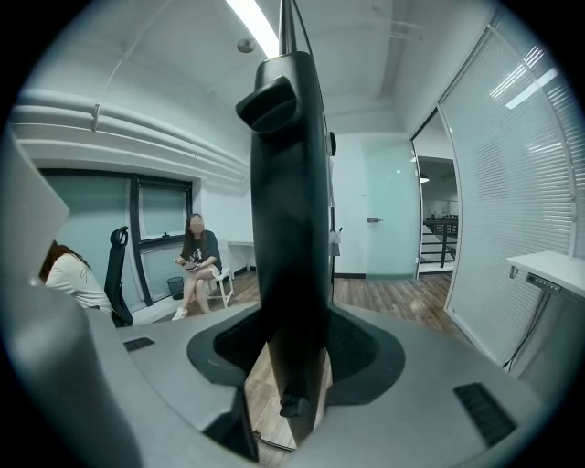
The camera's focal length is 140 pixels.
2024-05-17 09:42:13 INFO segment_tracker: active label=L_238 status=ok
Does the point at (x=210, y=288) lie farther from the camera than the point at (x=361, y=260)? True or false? false
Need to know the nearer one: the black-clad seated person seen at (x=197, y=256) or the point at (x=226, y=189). black-clad seated person seen at (x=197, y=256)
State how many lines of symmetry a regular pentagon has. A regular pentagon has five lines of symmetry.
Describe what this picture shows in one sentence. A fisheye view past a dark gripper shows a white office-like room with a wood-look floor, two people on the left, frosted glass panels and an open doorway on the right.
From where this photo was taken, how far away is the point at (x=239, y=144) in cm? 262
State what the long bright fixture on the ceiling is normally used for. It is normally used to light the room.
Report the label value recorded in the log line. L_238
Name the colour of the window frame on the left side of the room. The window frame is black.
